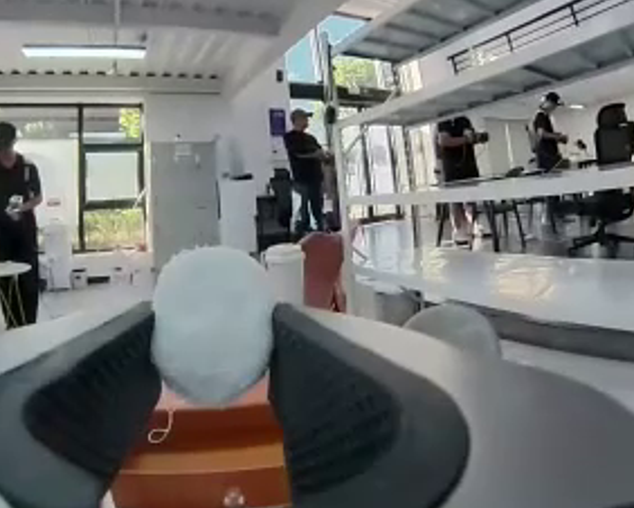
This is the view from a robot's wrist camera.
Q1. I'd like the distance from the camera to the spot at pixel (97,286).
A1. The spot at pixel (97,286) sits about 3.82 m away.

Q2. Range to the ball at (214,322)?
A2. 0.09 m.

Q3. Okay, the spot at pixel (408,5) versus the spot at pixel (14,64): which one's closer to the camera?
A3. The nearer one is the spot at pixel (408,5).

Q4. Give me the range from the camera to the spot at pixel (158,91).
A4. It's roughly 3.98 m from the lens.

